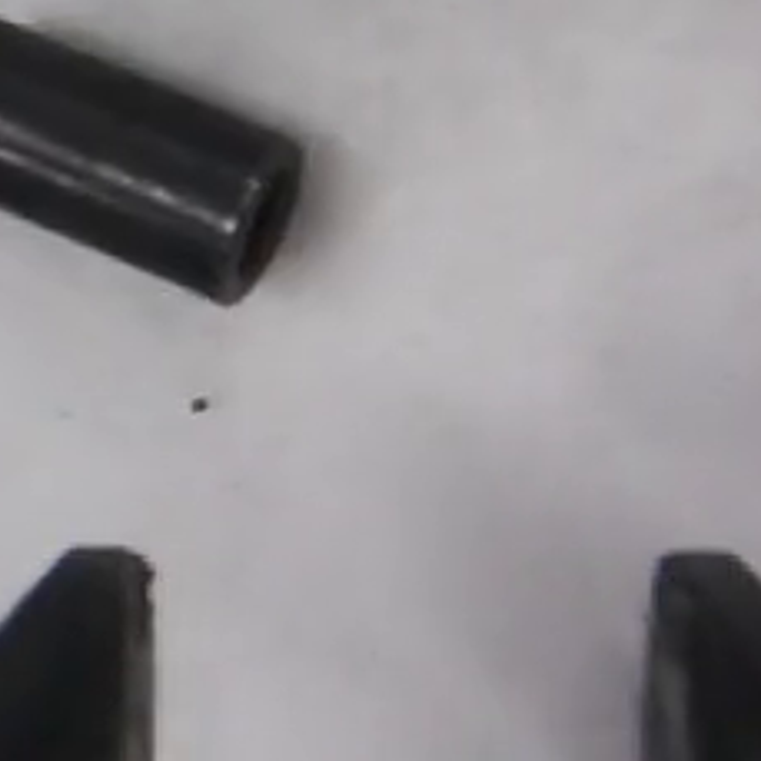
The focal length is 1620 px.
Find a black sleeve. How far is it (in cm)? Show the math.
Position in the image: (104, 157)
Opposite edges: (70, 236), (142, 71)
Size in pixels = √((142 - 70)² + (236 - 71)²) = 180 px
Physical size ≈ 1.7 cm
Distance from the camera = focal length · physical size / size in pixels = 1620 · 1.7 / 180 = 15.3 cm
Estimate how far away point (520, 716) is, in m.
0.170
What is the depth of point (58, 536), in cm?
17.9
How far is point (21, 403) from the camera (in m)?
0.176
